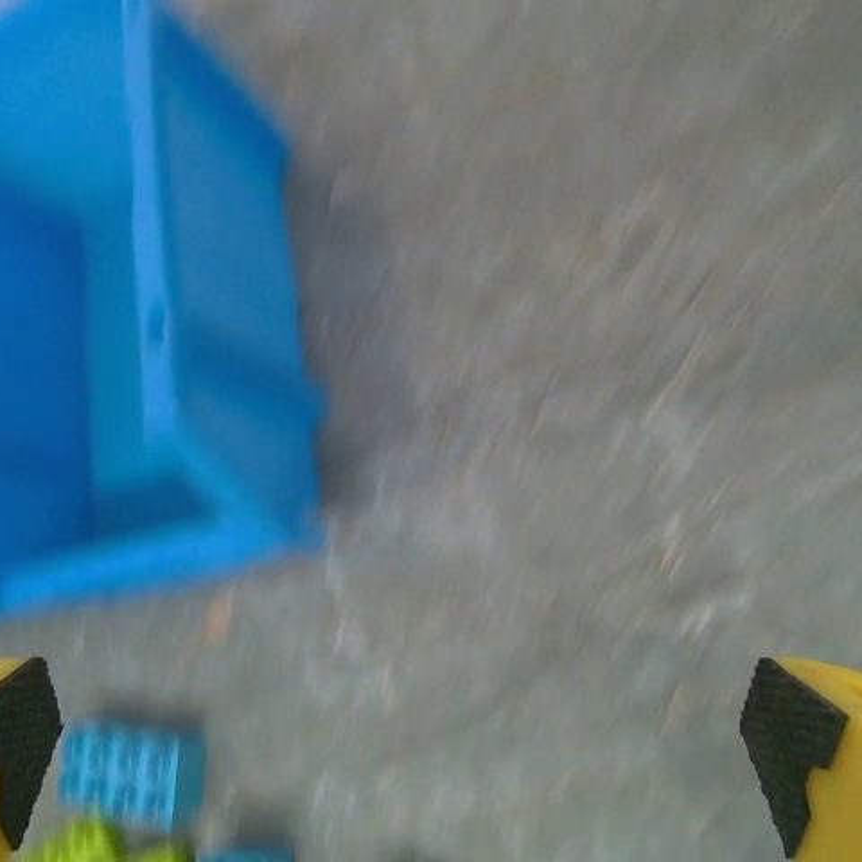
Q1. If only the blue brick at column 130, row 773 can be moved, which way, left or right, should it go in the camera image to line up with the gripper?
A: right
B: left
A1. A

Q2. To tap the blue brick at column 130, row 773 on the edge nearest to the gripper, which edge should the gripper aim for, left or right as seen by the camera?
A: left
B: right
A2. B

